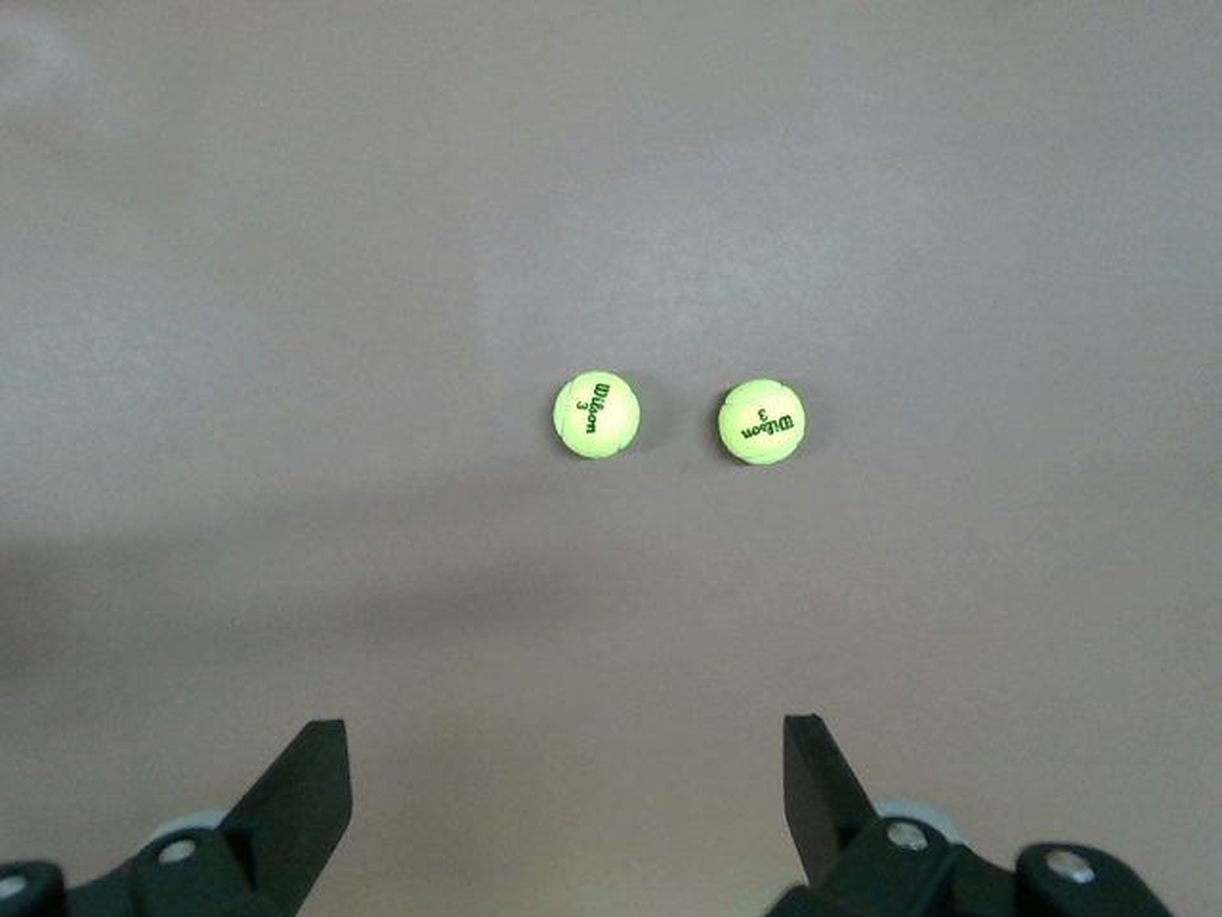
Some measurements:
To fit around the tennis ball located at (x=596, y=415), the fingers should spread 7 cm.
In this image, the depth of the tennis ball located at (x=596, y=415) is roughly 57 cm.
